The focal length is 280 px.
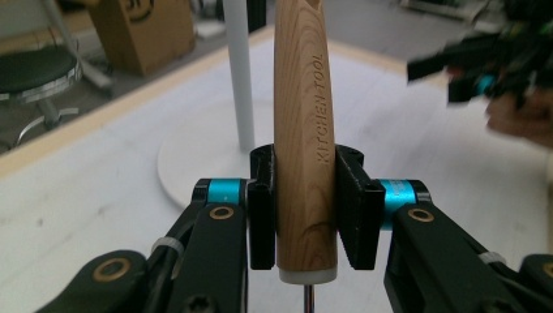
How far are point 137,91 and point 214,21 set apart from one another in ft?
6.745

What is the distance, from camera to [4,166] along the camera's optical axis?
32.7cm

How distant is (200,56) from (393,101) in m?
1.738

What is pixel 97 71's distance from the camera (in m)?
1.588

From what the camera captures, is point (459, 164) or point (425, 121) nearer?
point (459, 164)

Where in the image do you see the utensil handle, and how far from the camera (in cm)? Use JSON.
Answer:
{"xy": [304, 137], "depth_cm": 8.4}

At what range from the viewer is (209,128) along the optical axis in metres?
0.367

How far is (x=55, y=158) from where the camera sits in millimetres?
337

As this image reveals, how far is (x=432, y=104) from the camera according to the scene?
1.467 feet

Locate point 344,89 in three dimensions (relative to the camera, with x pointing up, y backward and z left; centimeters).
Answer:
(11.1, -46.9, -11.3)

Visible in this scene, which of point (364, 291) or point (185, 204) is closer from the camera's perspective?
point (364, 291)

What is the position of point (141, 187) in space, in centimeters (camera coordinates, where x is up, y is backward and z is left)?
(-3.4, -31.0, 14.8)

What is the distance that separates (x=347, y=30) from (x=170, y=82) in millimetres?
2201

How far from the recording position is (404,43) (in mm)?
2163

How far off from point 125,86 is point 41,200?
152.1 centimetres

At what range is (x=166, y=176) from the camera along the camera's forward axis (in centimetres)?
30.6

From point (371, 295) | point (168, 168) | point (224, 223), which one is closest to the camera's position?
point (224, 223)

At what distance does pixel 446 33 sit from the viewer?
92.68 inches
